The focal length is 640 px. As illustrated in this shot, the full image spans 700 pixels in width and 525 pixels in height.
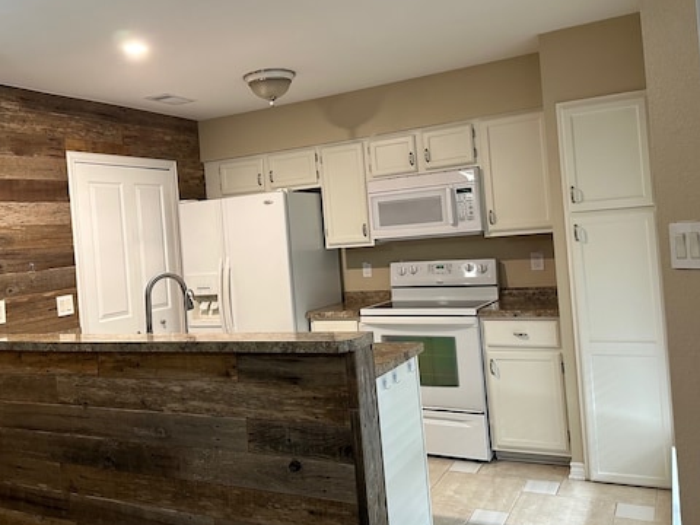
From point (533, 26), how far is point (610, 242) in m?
1.14

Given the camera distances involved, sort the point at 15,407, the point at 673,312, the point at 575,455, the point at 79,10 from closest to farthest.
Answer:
the point at 673,312 → the point at 79,10 → the point at 15,407 → the point at 575,455

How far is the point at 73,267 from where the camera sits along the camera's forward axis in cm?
368

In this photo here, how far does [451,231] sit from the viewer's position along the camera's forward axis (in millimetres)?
3999

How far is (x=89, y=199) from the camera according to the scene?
3.82 meters

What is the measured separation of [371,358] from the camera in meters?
2.28

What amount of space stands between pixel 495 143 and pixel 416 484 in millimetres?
2109

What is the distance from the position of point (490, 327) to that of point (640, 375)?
0.79 m

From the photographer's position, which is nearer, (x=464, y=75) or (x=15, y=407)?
(x=15, y=407)

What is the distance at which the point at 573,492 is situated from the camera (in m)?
3.36

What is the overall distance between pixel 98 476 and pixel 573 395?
2412 millimetres

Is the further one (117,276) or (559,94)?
(117,276)

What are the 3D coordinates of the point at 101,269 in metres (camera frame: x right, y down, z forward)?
(-1.53, 0.04, 3.88)

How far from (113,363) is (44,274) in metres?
1.19

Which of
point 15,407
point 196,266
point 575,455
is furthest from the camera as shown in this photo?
point 196,266

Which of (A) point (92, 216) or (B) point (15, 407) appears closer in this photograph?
(B) point (15, 407)

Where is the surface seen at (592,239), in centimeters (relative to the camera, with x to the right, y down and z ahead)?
(121, -12, 333)

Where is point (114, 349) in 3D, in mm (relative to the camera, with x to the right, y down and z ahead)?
(-949, 350, 2548)

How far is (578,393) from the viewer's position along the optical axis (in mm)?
3486

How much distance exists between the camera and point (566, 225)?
3378 mm

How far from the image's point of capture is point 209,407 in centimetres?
243

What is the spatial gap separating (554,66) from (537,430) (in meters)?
1.97

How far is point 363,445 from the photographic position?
7.22ft
